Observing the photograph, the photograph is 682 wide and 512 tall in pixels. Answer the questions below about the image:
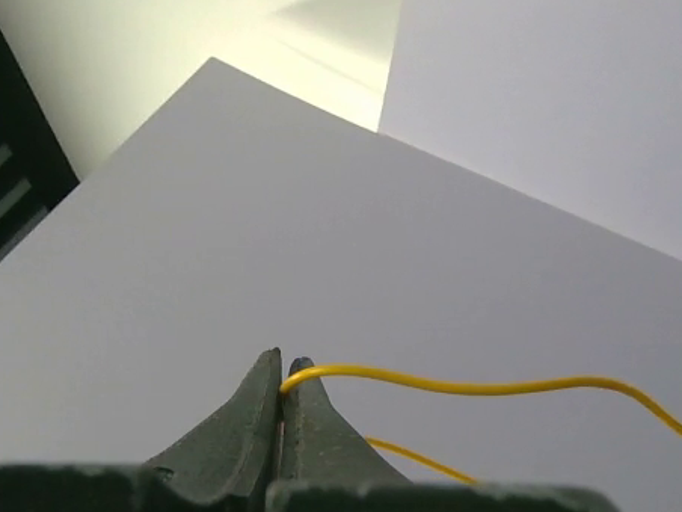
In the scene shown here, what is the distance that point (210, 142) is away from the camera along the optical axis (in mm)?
933

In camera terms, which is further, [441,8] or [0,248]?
[0,248]

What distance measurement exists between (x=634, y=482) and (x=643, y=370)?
0.148m

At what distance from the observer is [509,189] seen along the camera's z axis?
0.933m

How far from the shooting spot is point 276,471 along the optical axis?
82mm

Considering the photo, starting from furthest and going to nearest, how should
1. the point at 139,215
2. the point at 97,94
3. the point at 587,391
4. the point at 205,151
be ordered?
the point at 97,94 > the point at 205,151 > the point at 139,215 > the point at 587,391

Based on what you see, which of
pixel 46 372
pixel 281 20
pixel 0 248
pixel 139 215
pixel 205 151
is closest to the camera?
pixel 46 372

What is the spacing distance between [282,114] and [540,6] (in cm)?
42.5

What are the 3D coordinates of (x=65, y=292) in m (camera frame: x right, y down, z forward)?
(-0.363, 0.047, 0.760)

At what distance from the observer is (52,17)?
1419 millimetres

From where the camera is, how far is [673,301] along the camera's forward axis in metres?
0.838

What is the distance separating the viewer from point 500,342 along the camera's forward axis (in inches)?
30.65

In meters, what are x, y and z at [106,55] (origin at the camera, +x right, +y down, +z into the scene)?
(-0.561, -0.479, 1.418)

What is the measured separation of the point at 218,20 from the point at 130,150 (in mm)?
385

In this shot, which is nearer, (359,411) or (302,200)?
(359,411)

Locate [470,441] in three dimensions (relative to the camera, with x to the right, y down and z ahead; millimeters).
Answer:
(158, 228, 716)

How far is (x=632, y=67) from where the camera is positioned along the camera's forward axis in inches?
28.27

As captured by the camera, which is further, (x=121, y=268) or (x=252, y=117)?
(x=252, y=117)

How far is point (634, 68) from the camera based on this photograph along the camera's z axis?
2.356ft

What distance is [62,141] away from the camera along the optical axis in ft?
6.150

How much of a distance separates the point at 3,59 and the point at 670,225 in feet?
5.499

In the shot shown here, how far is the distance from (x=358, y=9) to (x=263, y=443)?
980mm

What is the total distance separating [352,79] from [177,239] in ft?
1.507
